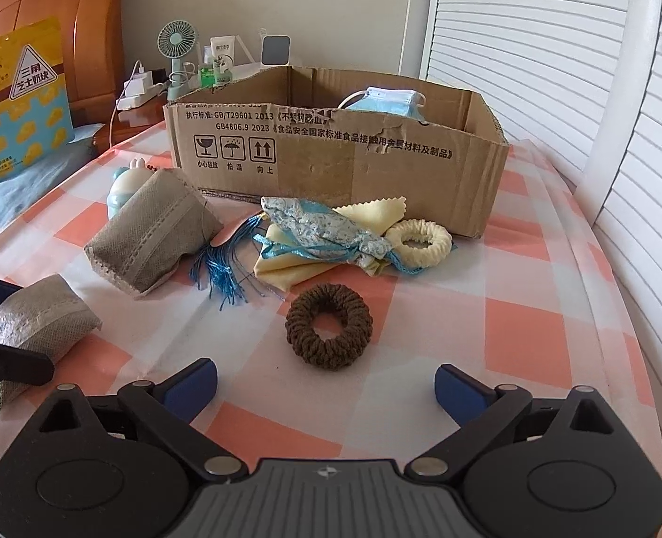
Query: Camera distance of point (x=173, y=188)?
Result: 20.9 centimeters.
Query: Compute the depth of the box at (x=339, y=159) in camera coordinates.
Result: 22.6 centimeters.
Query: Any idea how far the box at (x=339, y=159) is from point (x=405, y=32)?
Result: 92.2 centimeters.
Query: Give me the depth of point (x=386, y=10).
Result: 81.1 centimeters.
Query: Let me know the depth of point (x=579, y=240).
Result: 25.9 centimeters.
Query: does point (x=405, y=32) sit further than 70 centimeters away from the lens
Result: Yes.
